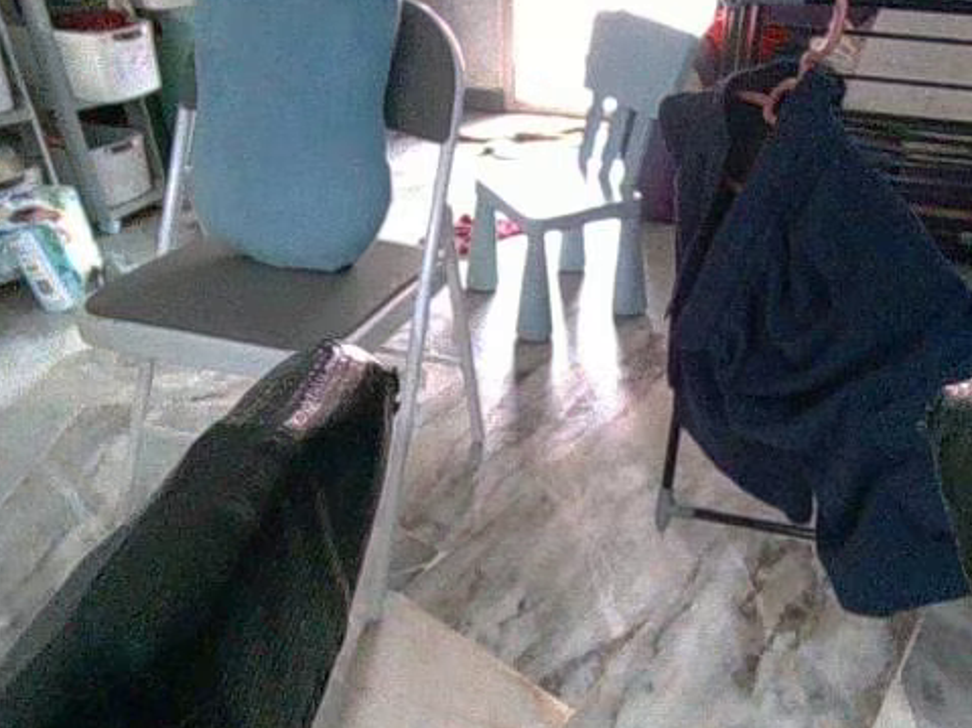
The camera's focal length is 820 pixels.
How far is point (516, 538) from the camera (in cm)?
118.8
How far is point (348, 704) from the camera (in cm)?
95.5
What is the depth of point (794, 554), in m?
1.19
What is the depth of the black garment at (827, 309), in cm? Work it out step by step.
True size ≈ 39.5 cm
Opposite edges: (817, 73), (841, 600)
Size in pixels = √((841 - 817)² + (600 - 73)²) = 528 px
Distance from the camera = focal length · true size / size in pixels = 820 · 39.5 / 528 = 61.3 cm
